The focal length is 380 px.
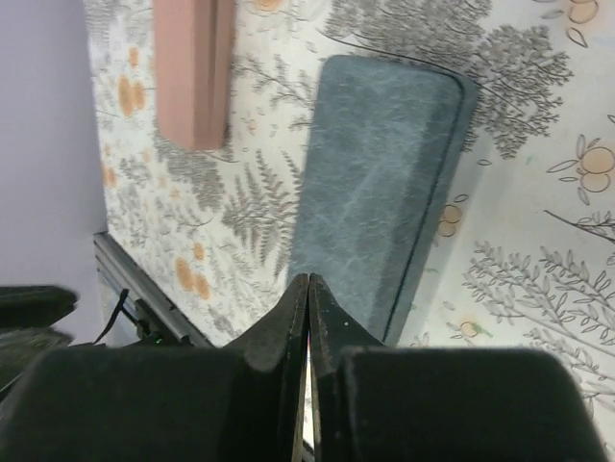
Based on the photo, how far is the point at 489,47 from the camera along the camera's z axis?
0.154 m

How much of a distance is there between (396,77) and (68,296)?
0.168 meters

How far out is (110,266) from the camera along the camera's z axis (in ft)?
2.086

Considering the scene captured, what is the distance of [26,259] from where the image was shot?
24.42 inches

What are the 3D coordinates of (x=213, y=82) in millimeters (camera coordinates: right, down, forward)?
(-72, -112, 276)

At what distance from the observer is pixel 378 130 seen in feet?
0.516

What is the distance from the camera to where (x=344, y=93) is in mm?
167

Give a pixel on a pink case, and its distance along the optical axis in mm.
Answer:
(192, 67), 263 mm

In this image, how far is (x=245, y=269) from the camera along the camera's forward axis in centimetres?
32.7

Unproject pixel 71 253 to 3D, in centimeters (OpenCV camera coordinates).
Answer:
(-42.9, 3.3, 66.7)

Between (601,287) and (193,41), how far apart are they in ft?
0.885

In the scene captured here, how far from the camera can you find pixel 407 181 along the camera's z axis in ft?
0.502

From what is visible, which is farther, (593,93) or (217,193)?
(217,193)

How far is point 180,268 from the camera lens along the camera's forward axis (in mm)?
427

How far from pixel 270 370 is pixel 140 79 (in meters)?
0.441

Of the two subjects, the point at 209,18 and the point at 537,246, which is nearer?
the point at 537,246

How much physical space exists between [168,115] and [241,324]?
0.194 m

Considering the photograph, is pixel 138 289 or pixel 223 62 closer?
pixel 223 62
